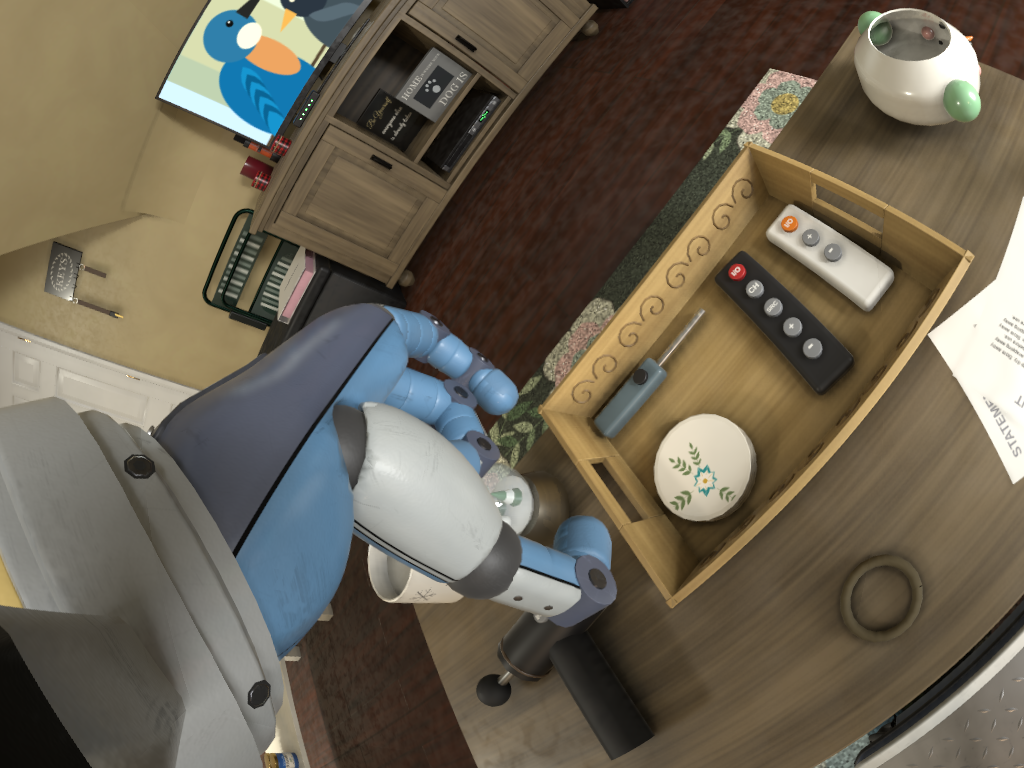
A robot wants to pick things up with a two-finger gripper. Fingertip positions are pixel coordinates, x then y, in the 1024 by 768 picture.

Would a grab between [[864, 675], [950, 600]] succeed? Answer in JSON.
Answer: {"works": false, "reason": "misses"}

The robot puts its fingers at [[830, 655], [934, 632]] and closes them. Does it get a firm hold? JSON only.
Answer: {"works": false, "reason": "slips"}

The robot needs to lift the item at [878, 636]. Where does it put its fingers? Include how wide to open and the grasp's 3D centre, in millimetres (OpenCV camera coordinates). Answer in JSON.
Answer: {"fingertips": [[829, 602], [933, 584]], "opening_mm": 87, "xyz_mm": [276, 157, 254]}

